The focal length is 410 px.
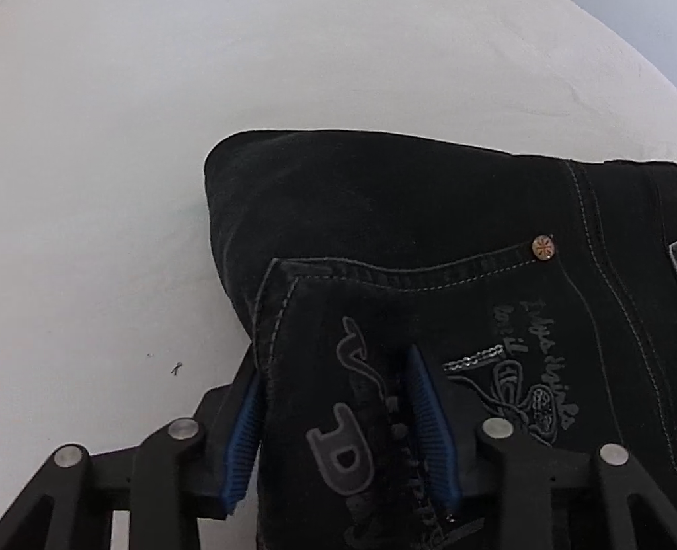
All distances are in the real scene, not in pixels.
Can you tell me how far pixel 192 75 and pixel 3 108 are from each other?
16.1cm

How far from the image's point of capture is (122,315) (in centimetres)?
14.2

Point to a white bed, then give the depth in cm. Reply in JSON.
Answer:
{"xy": [142, 106], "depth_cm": 20.9}

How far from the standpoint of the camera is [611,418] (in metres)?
0.11

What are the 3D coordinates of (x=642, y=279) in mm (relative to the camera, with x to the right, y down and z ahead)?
(124, 4, 132)

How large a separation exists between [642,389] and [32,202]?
0.940 feet

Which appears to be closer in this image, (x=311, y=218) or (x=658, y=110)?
(x=311, y=218)

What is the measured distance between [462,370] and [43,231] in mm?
190

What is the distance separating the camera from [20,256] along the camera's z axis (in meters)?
0.15

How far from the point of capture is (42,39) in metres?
0.27

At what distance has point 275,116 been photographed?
0.676ft

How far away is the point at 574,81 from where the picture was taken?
251 mm

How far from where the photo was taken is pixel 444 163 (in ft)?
0.46

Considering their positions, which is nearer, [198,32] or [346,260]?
[346,260]

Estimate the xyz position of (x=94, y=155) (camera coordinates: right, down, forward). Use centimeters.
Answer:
(-13.4, -6.4, 18.7)

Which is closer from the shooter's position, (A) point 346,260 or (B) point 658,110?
(A) point 346,260

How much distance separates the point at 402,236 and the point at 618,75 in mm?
319

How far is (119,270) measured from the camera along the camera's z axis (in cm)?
15.2
